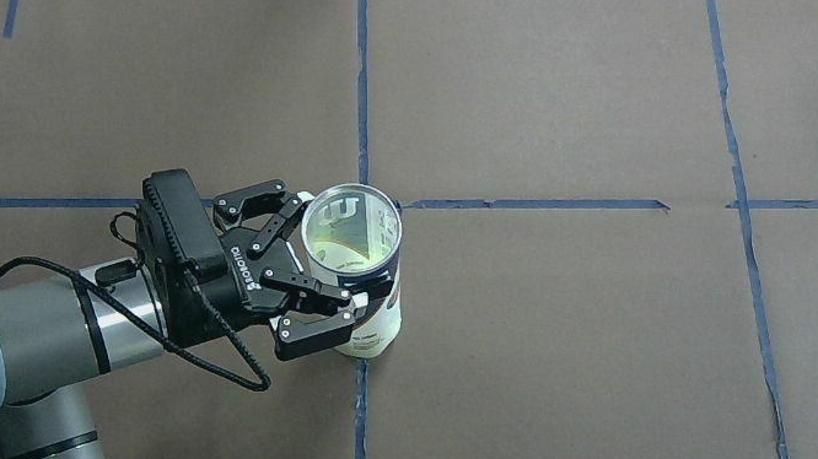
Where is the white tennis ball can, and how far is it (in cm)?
(354, 233), 74.0 cm
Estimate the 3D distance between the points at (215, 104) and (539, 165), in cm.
35.8
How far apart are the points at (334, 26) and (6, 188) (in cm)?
39.9
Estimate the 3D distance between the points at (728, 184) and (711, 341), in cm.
17.8
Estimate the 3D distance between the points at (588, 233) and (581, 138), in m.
0.114
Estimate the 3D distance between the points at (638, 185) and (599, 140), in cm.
6.7
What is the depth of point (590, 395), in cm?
82.6
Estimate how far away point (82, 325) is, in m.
0.568
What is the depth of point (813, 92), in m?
0.945
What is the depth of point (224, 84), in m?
0.945
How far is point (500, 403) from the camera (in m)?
0.824
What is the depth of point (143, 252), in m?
0.587
